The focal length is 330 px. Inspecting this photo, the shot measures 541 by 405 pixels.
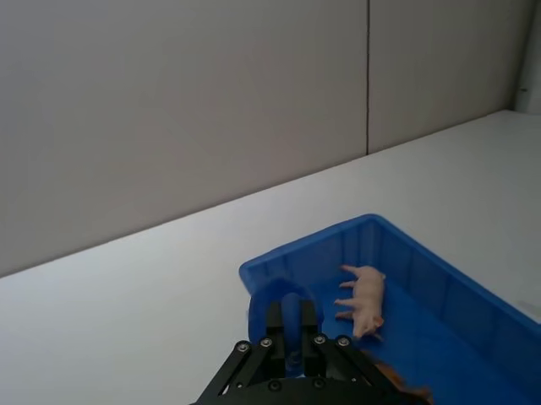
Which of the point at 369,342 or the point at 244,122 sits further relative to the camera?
the point at 244,122

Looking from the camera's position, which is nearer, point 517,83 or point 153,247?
point 153,247

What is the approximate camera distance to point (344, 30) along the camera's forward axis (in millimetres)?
562

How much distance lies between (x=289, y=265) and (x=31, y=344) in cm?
30.0

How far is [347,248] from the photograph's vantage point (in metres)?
0.39

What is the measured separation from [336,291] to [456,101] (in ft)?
1.95

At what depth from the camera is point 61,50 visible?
409 millimetres

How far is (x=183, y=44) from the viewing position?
468 mm

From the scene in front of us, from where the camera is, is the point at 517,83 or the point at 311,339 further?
the point at 517,83

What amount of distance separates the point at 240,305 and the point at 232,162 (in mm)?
265

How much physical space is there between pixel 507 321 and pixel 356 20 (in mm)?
504

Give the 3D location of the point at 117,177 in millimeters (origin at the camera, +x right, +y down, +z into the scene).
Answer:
(-232, -30, 500)

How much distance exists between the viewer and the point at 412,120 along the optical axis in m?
0.71

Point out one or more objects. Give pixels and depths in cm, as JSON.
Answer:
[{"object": "box", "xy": [314, 240], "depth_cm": 36.2}]

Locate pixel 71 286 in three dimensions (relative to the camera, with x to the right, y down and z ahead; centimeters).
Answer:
(-26.8, 11.9, 44.0)

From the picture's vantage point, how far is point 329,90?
59.7 cm

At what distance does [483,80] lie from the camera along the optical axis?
749 millimetres

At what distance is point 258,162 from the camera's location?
0.60 meters
